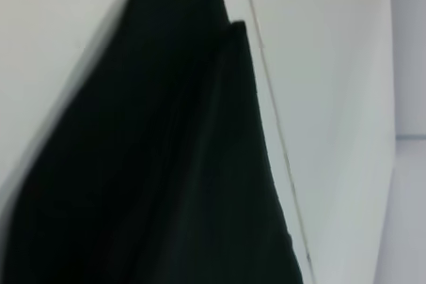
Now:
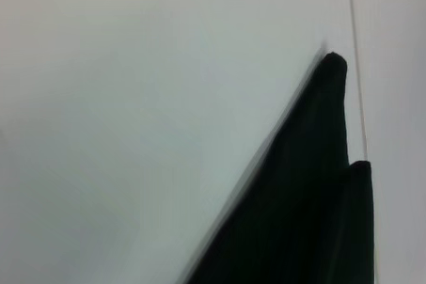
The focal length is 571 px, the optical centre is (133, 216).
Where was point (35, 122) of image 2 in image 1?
out of view
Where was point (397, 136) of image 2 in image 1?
[296, 4]
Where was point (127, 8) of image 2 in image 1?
out of view
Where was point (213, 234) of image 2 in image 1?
[61, 112]
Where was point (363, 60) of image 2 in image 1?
out of view
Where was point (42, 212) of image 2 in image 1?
out of view
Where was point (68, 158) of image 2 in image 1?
out of view
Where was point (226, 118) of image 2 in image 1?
out of view
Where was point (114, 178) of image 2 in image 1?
out of view
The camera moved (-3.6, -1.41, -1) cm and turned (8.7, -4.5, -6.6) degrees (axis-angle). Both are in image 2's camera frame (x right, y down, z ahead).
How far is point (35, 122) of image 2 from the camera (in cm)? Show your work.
Match in image 1: out of view, so can't triangulate
Estimated depth ≈ 13.1 cm
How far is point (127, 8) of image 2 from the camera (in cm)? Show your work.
Match in image 1: out of view, so can't triangulate
Estimated depth ≈ 15.5 cm
